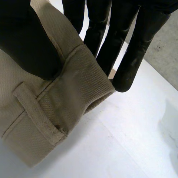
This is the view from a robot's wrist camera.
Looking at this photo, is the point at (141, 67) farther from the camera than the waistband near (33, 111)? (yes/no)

Yes.

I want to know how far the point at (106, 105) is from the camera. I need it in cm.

29.1 cm.

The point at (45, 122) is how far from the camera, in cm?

11.0 cm.

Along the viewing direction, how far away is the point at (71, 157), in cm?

18.0 cm.

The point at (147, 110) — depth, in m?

0.373 m.

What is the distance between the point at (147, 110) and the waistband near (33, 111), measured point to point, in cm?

32.3 cm.

